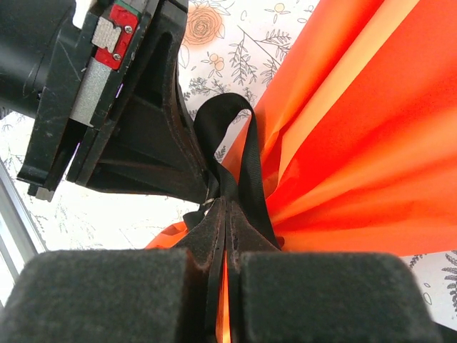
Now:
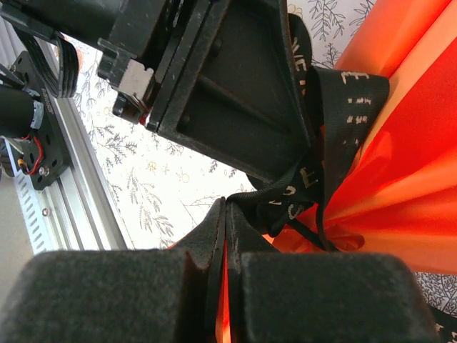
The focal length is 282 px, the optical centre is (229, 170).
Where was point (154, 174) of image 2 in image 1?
[87, 201]
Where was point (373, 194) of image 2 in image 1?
[285, 204]
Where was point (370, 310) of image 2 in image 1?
on the gripper
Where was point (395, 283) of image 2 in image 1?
on the gripper
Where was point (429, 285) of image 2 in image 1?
hidden
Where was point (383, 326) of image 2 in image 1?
on the gripper
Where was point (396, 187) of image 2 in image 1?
[300, 197]
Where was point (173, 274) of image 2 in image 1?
on the gripper
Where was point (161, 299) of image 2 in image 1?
on the gripper
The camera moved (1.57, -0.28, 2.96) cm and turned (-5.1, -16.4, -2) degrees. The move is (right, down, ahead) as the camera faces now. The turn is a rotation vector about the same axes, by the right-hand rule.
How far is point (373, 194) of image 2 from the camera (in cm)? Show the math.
Match in image 1: (285, 204)
Lens distortion: small
Without the rotation = (285, 204) rotated by (5.1, 16.4, 2) degrees = (375, 184)
Shift in y = 184 - 194 = -10 px
Pixels from centre = 184 - 170 = 14 px
Depth = (focal length * move down - pixels from centre * move ahead) / shift = (282 * (-0.28) - 14 * 2.96) / (-10) = (-78.96 - 41.44) / (-10) = -120.4 / (-10) = 12.0 cm
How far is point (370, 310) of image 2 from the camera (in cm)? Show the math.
Match in image 1: it moves with the camera, so can't triangulate
Estimated depth: about 3.0 cm
